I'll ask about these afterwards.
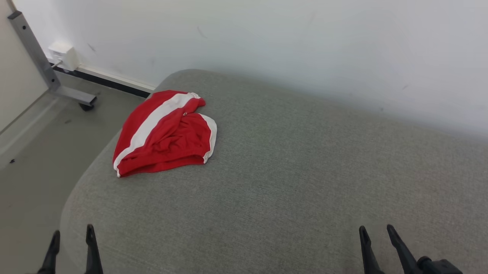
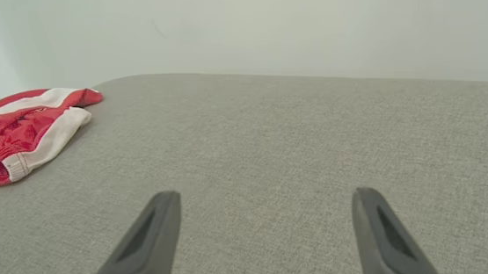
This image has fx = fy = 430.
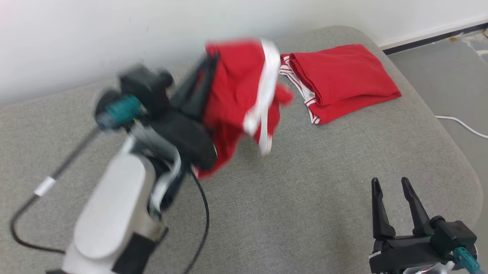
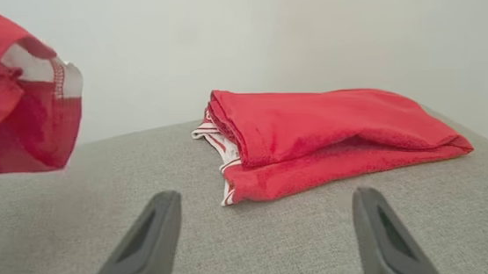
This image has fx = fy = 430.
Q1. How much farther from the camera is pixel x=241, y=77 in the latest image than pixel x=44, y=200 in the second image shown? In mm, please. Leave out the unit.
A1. 304

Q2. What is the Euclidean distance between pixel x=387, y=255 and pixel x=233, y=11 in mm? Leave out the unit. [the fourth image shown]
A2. 580

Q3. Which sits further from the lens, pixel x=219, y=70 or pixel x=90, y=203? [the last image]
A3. pixel x=219, y=70

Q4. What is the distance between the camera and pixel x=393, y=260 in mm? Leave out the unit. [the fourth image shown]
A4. 81

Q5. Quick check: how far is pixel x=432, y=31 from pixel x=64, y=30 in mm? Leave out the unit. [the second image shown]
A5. 747

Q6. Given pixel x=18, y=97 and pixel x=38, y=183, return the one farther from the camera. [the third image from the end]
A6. pixel x=18, y=97

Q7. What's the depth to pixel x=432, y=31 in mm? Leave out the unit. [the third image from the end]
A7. 532

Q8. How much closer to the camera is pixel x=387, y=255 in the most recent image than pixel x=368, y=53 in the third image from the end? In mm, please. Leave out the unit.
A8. 512

